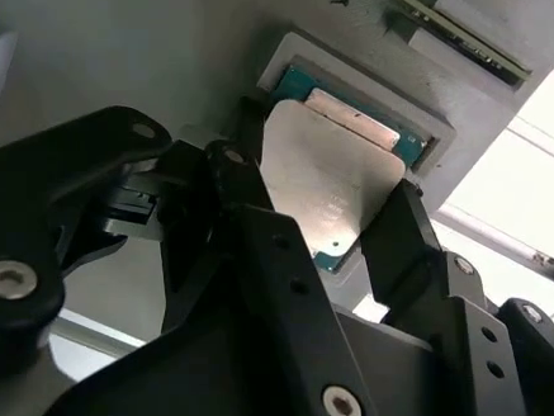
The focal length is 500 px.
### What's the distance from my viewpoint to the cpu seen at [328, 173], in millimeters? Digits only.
145

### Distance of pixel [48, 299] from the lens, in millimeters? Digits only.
65

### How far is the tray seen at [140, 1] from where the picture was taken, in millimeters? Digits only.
139

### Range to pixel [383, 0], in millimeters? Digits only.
137

